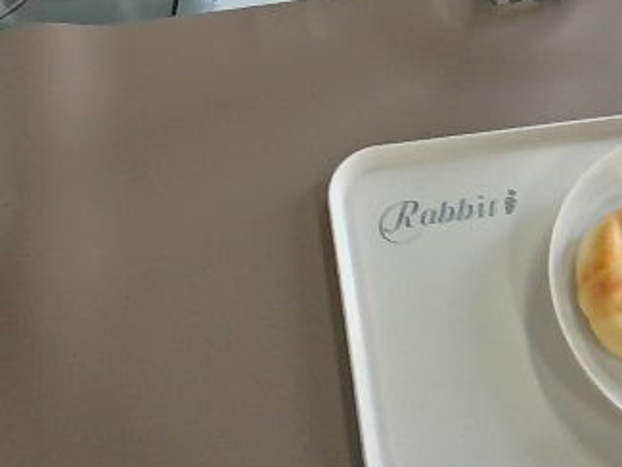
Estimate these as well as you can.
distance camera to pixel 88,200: 549mm
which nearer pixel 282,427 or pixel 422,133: pixel 282,427
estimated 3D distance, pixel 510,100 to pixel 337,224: 148mm
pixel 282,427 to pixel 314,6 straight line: 289mm
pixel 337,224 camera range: 529mm
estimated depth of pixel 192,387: 500mm
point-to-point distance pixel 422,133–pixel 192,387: 213mm
